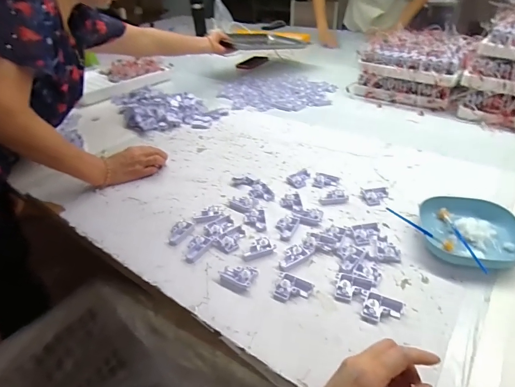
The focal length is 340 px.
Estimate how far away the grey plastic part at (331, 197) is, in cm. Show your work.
Edges: (318, 200), (348, 197)
Physical span ~ 5.5 cm
Apparent span = sqrt((348 - 318)**2 + (200 - 197)**2) = 30 px
Depth = focal length * physical span / apparent span = 340 * 5.5 / 30 = 62.3 cm
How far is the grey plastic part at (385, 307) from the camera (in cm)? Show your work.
Edges: (362, 304), (400, 316)
Physical span ~ 5.0 cm
Apparent span = sqrt((400 - 362)**2 + (316 - 304)**2) = 40 px
Depth = focal length * physical span / apparent span = 340 * 5.0 / 40 = 42.5 cm
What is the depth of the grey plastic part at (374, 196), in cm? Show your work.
Edges: (361, 197), (388, 194)
Physical span ~ 5.0 cm
Apparent span = sqrt((388 - 361)**2 + (197 - 194)**2) = 27 px
Depth = focal length * physical span / apparent span = 340 * 5.0 / 27 = 63.0 cm
